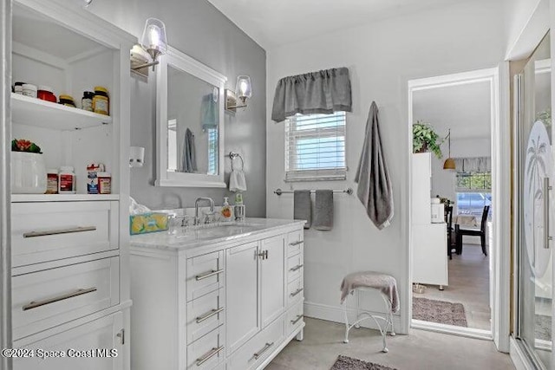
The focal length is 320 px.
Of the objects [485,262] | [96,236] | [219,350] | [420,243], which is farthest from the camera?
[485,262]

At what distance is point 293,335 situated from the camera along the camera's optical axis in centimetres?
239

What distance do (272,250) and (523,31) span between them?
6.76ft

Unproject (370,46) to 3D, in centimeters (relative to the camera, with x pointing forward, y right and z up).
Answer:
(288, 85, 126)

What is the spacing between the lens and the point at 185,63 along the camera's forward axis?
2244mm

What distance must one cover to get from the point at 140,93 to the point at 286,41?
1801 mm

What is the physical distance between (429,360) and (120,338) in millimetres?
2090

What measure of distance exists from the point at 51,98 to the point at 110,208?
0.45m

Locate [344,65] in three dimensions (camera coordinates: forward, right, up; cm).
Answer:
(298, 63, 112)

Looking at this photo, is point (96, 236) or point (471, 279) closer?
point (96, 236)

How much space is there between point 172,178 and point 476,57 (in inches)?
98.7

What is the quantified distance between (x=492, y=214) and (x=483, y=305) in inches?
53.1

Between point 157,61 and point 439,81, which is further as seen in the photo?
point 439,81

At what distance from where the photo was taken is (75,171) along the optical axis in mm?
1348

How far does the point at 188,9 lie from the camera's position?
7.62 ft

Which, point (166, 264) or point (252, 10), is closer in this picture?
point (166, 264)

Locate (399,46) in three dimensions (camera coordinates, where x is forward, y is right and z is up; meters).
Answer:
(2.78, 1.07, 1.21)

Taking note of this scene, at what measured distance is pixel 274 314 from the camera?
2125 millimetres

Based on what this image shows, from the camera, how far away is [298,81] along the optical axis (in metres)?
3.12

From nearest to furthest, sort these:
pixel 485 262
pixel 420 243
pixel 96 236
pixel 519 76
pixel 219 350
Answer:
pixel 96 236
pixel 219 350
pixel 519 76
pixel 420 243
pixel 485 262

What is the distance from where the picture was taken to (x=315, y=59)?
3.12 meters

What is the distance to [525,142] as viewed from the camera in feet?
7.02

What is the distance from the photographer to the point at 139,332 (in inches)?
57.1
